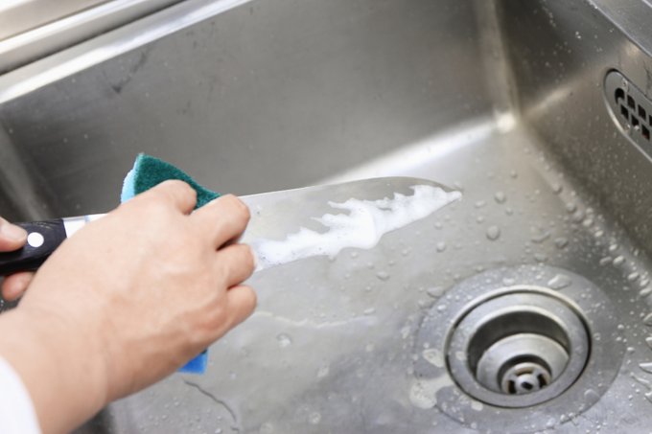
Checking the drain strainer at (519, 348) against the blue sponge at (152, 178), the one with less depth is the blue sponge.
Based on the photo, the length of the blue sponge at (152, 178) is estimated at 0.136 meters.
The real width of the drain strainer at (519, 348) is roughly 0.105 meters.
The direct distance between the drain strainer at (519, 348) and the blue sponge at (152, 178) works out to 0.326 meters.
